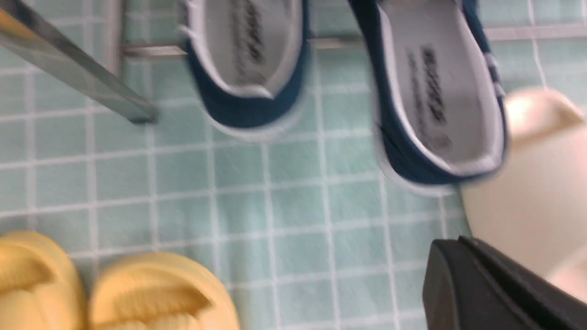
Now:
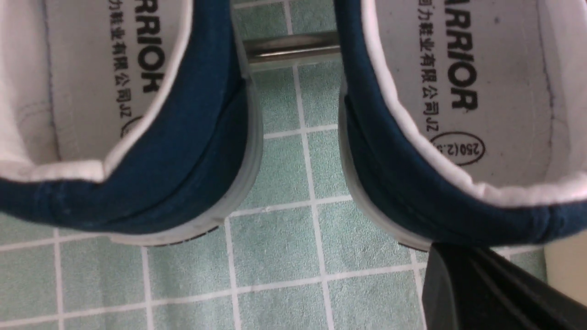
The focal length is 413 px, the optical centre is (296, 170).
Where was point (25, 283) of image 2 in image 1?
[109, 169]
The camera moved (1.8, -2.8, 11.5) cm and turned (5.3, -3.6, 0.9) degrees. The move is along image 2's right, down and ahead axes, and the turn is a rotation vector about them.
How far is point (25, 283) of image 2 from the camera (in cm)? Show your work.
In image 1: (109, 169)
Lens distortion: small
With the camera's turn undone = (109, 169) rotated by (-5.3, 3.6, -0.9) degrees = (139, 210)
Shift in x = 139 - 25 = 114 px
Pixels from centre = 139 - 296 = -157 px
Depth = (focal length * move right - pixels from centre * move ahead) / shift = (413 * 1.8 - (-157) * 11.5) / 114 = (743.4 - (-1805.5)) / 114 = 2548.9 / 114 = 22.4 cm
